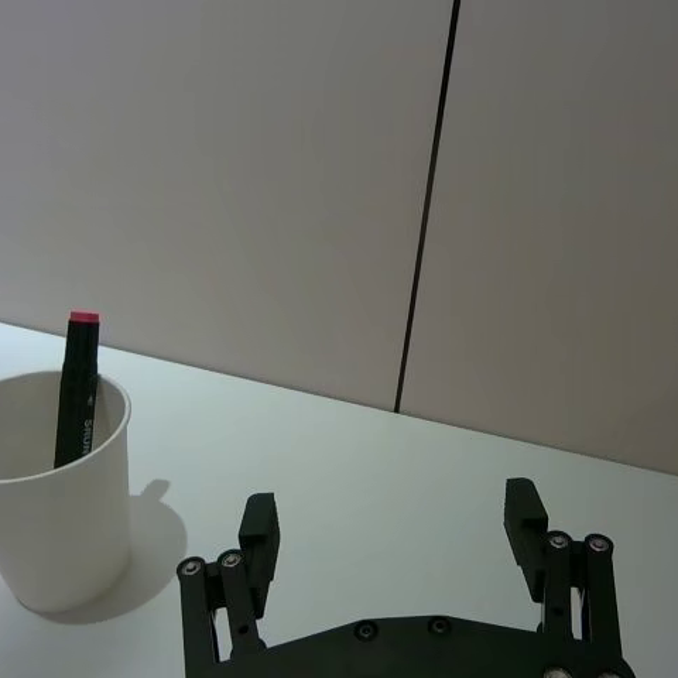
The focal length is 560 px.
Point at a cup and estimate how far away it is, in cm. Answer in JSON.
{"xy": [34, 509], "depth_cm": 25.4}
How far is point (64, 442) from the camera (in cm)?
30.2
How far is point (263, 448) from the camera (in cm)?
44.7
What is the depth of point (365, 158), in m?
0.40
